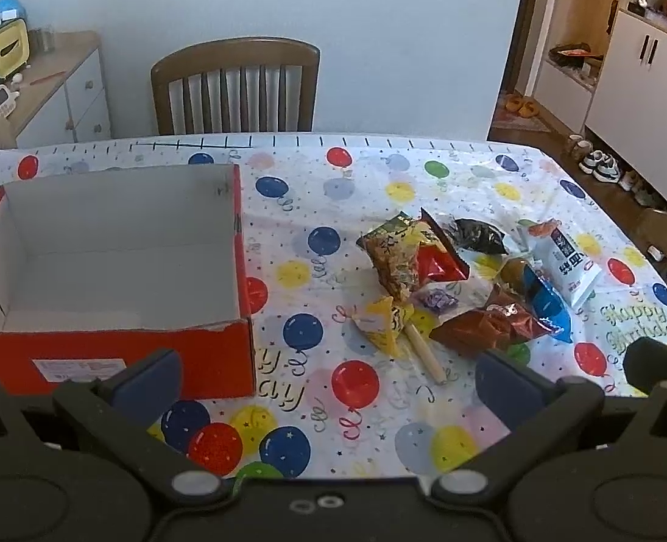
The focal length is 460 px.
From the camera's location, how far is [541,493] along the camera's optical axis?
0.182 feet

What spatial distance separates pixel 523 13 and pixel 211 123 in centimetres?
263.7

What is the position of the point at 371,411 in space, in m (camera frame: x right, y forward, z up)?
(0.033, 0.381, -0.122)

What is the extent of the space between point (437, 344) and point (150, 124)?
119.8 centimetres

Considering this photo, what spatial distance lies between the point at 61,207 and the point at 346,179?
1.267ft

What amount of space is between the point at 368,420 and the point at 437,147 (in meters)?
0.52

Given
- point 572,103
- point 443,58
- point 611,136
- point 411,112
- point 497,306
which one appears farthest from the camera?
point 572,103

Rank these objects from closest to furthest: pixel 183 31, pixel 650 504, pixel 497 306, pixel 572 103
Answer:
pixel 650 504, pixel 497 306, pixel 183 31, pixel 572 103

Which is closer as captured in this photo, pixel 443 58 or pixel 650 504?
pixel 650 504

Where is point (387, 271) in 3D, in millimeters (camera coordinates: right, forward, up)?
(54, 455, 0)

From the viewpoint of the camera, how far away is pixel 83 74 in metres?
0.97

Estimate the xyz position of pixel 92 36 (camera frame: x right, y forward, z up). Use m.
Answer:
(-0.690, 1.035, 0.657)

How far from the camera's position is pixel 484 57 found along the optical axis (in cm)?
130.2

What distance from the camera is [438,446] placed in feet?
1.18

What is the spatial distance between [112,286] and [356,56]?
1080mm

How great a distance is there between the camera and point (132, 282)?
1.498 feet

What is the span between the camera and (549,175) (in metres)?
0.72

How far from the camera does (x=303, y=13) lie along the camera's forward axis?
1133mm

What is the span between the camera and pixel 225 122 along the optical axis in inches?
46.08

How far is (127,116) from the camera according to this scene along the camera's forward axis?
4.087 feet

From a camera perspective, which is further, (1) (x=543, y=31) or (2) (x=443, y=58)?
(1) (x=543, y=31)

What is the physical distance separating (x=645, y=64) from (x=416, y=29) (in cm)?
158.6

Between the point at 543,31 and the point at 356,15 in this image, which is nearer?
the point at 356,15
